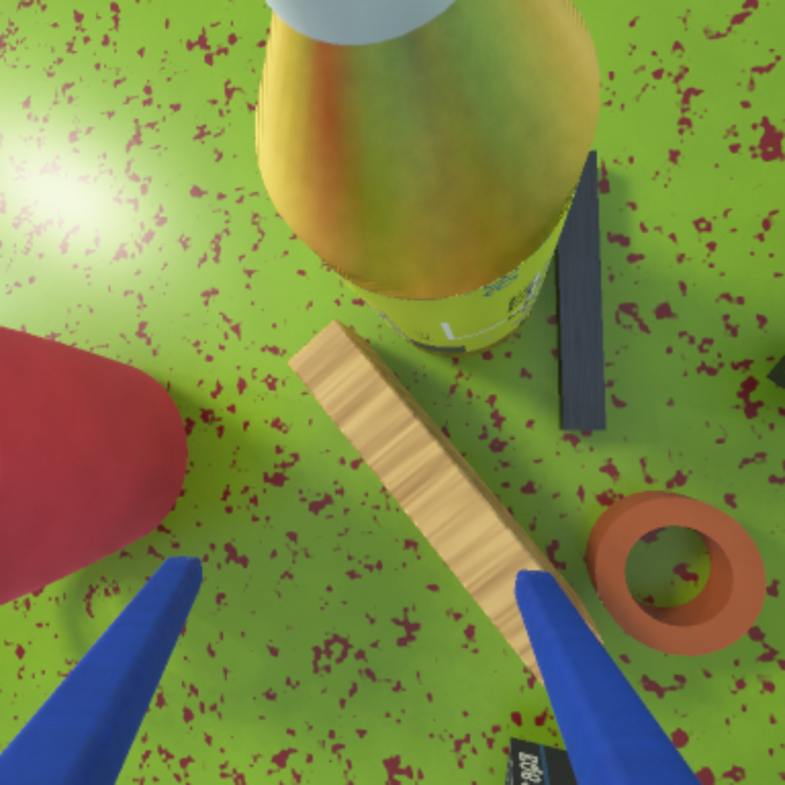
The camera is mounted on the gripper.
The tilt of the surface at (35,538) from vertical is 2 deg.
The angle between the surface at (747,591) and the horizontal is 0 deg.
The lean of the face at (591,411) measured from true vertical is 90 deg.
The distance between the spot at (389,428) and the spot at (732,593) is 12.0 cm.
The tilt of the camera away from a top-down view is 11 deg.
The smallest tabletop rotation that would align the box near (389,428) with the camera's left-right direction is 50 deg.
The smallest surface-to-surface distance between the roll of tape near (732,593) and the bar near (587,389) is 2.6 cm.
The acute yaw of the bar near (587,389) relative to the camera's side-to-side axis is 89 deg.
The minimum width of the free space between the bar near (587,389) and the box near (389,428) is 3.4 cm.
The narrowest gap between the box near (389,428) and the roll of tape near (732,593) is 0.6 cm.
